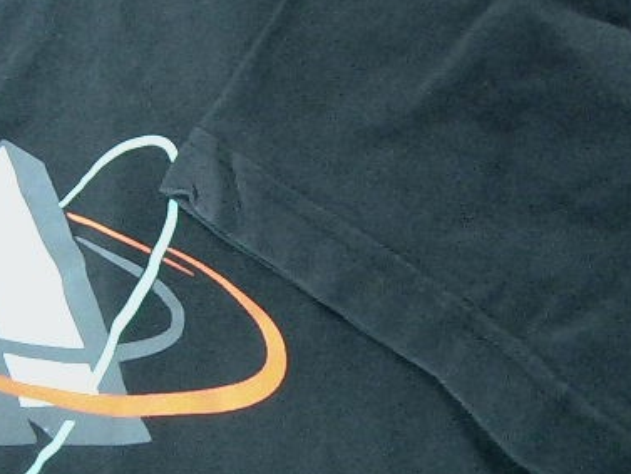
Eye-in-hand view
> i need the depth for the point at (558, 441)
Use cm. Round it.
19 centimetres or so.
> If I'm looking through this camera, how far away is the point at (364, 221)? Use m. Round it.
Maybe 0.23 metres.
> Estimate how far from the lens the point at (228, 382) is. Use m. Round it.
Estimated at 0.25 metres.
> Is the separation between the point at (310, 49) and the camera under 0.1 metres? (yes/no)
No.
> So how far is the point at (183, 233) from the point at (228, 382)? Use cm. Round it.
Somewhere around 5 centimetres.
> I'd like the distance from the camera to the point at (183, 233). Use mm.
Somewhere near 262 millimetres.
